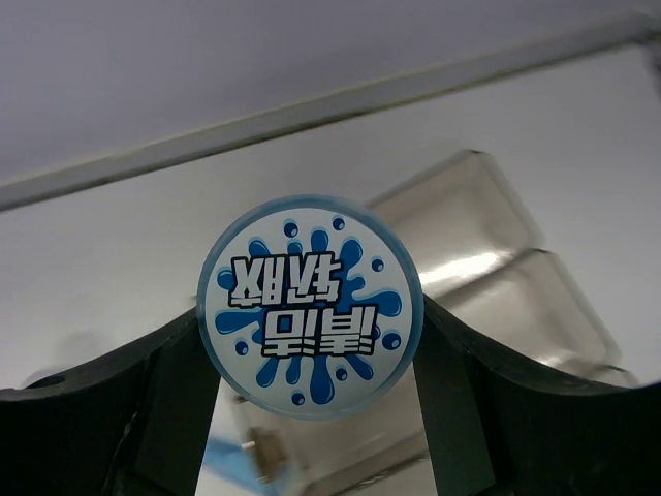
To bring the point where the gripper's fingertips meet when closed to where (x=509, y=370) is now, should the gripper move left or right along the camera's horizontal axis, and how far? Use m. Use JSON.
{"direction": "right", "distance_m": 0.040}

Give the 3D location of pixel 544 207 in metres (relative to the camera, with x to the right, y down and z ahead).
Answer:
(0.165, -0.034, 0.316)

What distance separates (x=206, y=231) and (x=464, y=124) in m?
0.25

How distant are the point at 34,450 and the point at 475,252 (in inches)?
12.14

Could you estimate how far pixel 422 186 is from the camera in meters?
0.34

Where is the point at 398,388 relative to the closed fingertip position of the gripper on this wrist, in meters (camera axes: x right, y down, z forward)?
(0.055, 0.085, 0.160)

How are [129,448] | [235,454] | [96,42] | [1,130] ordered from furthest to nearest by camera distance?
[1,130] → [235,454] → [96,42] → [129,448]

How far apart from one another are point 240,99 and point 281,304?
306 millimetres

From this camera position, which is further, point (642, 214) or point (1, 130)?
point (1, 130)

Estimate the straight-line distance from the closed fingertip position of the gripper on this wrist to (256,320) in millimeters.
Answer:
39

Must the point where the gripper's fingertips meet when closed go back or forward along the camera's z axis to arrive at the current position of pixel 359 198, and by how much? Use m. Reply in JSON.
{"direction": "forward", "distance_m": 0.203}

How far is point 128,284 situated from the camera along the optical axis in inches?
15.02

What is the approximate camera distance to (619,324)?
0.29 m

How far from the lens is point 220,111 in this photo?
381 millimetres

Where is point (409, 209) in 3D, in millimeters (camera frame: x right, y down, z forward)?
(64, -35, 341)

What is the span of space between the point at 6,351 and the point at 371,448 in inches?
14.26

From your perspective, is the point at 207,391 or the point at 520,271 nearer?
the point at 207,391

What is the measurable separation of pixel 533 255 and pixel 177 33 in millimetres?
309

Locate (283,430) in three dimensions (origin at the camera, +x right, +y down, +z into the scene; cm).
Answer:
(-3.9, 14.2, 32.2)

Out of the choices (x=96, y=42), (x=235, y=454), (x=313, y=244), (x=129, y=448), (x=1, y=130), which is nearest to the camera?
(x=129, y=448)

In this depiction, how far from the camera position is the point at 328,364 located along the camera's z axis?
0.372 feet

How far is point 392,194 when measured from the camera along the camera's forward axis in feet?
1.14

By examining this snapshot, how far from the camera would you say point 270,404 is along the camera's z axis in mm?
115

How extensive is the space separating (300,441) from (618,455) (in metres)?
0.30

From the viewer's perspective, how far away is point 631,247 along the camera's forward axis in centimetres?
29.4

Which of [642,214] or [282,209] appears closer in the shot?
[282,209]

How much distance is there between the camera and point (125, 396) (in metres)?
0.07
